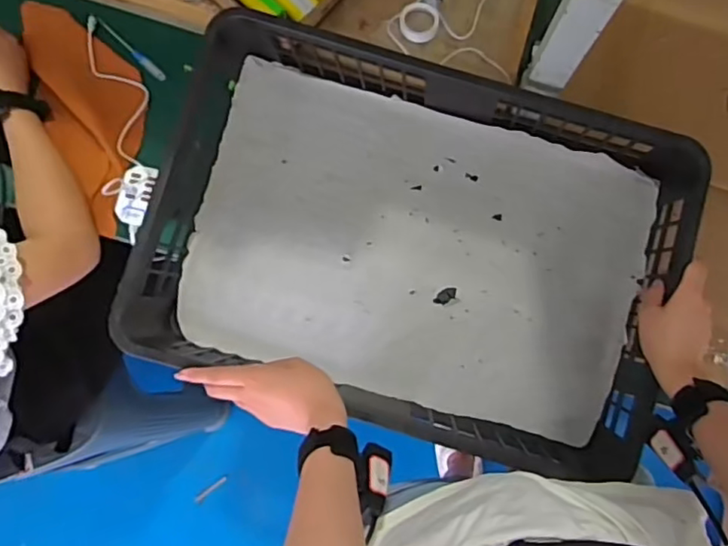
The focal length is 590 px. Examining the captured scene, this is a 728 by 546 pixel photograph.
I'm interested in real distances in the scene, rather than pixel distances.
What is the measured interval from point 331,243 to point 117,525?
1.108 metres

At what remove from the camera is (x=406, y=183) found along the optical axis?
76.9 cm

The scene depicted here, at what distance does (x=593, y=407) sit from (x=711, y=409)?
0.228 meters

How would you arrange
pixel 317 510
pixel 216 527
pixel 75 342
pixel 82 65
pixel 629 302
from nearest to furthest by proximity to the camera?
pixel 317 510 < pixel 629 302 < pixel 82 65 < pixel 75 342 < pixel 216 527

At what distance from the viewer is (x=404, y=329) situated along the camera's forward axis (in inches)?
29.98

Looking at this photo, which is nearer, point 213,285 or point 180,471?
point 213,285

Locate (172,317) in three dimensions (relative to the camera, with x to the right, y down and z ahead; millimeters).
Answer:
(-236, 55, 783)

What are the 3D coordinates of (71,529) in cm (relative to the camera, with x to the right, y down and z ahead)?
(-67.8, 60.2, 151.4)

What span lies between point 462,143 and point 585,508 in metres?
0.458

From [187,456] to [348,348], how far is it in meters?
0.899

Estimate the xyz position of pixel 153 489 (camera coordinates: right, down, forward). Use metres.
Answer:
(-0.492, 0.515, 1.501)

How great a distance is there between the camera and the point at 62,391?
37.82 inches

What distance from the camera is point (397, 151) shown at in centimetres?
76.8

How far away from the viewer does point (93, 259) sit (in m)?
0.759

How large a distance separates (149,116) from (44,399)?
0.458 meters

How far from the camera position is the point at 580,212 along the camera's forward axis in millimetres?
729

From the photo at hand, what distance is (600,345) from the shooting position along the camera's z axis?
0.723 meters

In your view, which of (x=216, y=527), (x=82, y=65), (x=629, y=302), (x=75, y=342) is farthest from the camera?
(x=216, y=527)

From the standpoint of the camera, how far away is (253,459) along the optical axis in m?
1.455

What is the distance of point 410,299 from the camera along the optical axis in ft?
2.509

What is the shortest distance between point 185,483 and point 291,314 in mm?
902

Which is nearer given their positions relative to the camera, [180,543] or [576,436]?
[576,436]
